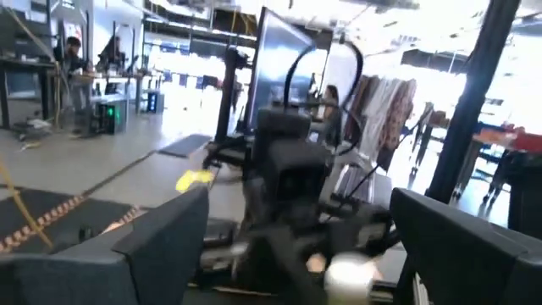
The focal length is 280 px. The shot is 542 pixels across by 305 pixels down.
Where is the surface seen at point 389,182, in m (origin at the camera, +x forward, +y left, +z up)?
(1.317, -0.558, -0.131)

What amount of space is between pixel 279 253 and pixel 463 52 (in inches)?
212.83

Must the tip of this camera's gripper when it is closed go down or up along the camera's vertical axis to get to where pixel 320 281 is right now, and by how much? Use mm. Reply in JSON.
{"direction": "down", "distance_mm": 63}

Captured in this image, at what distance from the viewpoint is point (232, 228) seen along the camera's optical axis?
23.3 centimetres

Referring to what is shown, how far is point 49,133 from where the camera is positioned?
3.572 metres

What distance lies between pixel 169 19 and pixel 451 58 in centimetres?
485.8

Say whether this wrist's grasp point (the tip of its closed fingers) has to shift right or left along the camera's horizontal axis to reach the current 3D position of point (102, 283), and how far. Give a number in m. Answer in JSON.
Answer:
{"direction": "left", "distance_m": 0.042}

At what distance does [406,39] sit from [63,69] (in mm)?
5273

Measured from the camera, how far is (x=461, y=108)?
512mm

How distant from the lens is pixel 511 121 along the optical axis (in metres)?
3.728

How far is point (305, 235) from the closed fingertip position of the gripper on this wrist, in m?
0.143

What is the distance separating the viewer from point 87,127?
3.873 metres

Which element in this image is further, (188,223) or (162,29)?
(162,29)

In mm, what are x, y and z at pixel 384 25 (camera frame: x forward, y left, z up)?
(4566, -1858, 2172)

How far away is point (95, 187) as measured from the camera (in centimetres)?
252.6

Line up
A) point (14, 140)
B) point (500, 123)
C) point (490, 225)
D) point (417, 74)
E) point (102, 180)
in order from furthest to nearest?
point (417, 74)
point (500, 123)
point (14, 140)
point (102, 180)
point (490, 225)

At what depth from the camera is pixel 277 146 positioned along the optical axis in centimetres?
25.8

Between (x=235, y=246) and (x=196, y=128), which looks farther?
(x=196, y=128)

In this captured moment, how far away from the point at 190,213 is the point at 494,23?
60.9 cm

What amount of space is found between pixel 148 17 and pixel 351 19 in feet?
11.492

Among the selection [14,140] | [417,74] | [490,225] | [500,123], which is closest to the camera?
[490,225]

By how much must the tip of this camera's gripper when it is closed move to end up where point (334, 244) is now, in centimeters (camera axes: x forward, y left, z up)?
(10.3, -3.8, -5.0)

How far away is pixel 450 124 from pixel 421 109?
16.156 feet

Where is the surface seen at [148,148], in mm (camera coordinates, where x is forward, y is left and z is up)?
(3834, 1747, 94)

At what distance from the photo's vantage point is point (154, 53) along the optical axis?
15.996ft

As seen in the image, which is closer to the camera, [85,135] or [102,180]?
[102,180]

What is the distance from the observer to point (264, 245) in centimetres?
21.2
